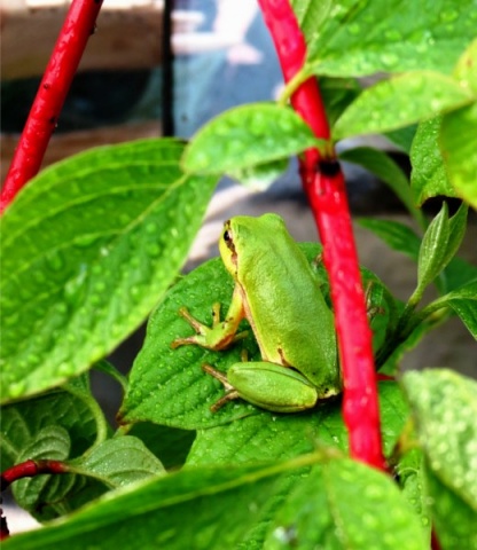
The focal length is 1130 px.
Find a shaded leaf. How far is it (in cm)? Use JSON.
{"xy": [292, 432], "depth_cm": 19.0}
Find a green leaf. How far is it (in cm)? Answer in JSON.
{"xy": [181, 367], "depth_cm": 19.6}
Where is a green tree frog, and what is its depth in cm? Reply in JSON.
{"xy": [271, 320], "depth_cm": 25.4}
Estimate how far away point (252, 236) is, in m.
0.26
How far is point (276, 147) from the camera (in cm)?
13.3
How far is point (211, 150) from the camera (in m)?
0.13
